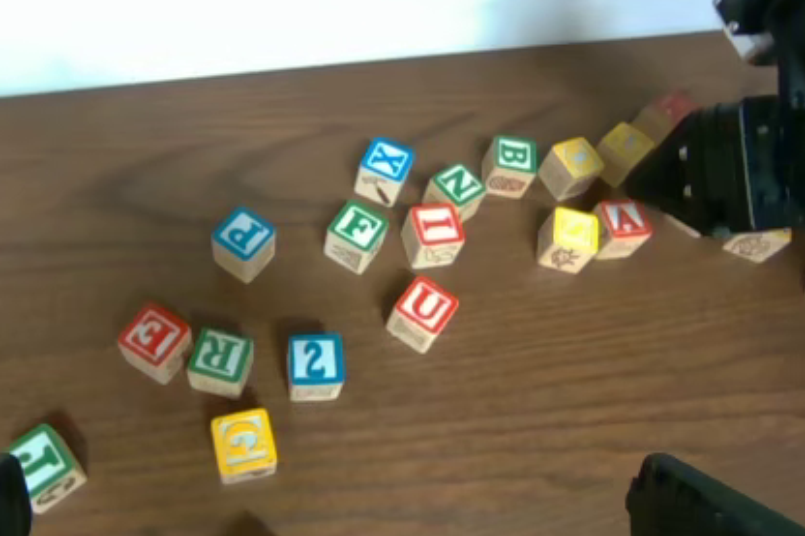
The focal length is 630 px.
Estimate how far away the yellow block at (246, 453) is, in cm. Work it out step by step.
Real span ≈ 3.3 cm
Edges: (237, 413), (251, 475)
Span in the image = √((251 - 237)² + (475 - 413)²) = 64 px
Depth = focal length × real span / span in the image = 630 × 3.3 / 64 = 32.5 cm
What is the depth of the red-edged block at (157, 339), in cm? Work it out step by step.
Real span ≈ 3.5 cm
Edges: (138, 368), (173, 315)
Span in the image = √((173 - 138)² + (368 - 315)²) = 64 px
Depth = focal length × real span / span in the image = 630 × 3.5 / 64 = 34.5 cm
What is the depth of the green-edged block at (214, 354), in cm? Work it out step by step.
Real span ≈ 3.1 cm
Edges: (195, 349), (249, 363)
Span in the image = √((249 - 195)² + (363 - 349)²) = 56 px
Depth = focal length × real span / span in the image = 630 × 3.1 / 56 = 34.9 cm
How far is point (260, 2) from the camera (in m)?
0.446
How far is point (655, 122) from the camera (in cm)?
48.6
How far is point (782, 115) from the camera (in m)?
0.299
